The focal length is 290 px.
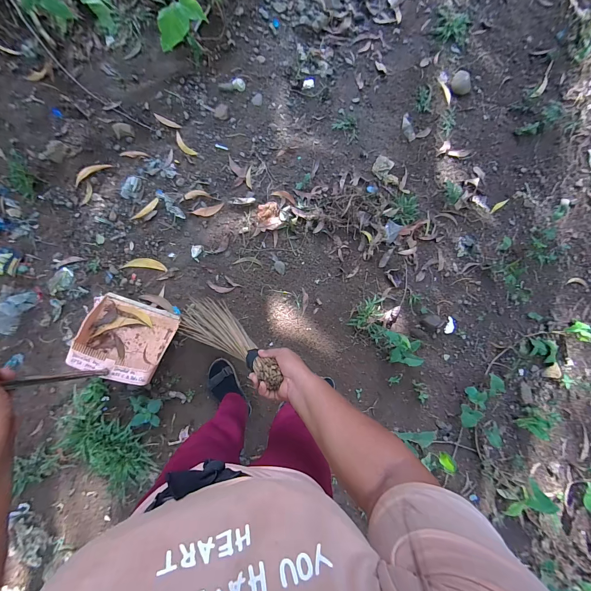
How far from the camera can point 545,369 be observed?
55.01 inches

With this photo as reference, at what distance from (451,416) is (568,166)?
1369 millimetres

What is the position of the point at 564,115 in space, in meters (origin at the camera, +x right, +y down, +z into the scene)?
(1.323, -0.885, 1.448)

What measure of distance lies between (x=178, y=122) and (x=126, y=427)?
3.915 ft

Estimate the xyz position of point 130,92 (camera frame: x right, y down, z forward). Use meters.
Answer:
(-0.651, -0.799, 1.163)

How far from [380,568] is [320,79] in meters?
1.604

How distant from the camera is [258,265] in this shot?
1.199 metres

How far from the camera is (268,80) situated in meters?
1.289

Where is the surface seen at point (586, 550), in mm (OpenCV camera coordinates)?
(1386, 1214, 1404)

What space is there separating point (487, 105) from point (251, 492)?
1.832m

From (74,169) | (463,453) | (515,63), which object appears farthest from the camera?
(515,63)

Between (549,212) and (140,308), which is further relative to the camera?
(549,212)

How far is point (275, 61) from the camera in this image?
4.257ft

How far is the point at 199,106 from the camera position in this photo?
4.055 ft

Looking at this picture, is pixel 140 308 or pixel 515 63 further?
pixel 515 63

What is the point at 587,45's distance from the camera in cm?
146.3

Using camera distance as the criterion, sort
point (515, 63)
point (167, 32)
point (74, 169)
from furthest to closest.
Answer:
point (515, 63) > point (74, 169) > point (167, 32)

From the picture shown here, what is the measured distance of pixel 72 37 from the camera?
1.092 m

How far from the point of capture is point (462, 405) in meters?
1.236

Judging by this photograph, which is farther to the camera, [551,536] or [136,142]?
[551,536]

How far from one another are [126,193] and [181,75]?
542mm

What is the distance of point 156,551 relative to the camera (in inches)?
7.60

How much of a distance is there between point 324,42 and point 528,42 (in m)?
1.013
